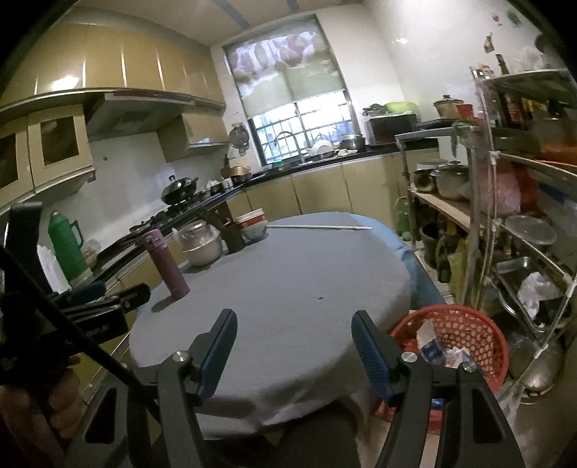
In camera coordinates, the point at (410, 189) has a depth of 1043 millimeters.
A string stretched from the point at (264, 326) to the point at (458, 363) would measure 411 millimeters.
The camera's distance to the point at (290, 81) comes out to 1831 millimeters.
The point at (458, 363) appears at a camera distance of 315 millimeters.
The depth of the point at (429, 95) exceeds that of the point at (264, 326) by 726 millimeters.
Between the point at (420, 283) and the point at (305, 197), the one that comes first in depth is the point at (420, 283).
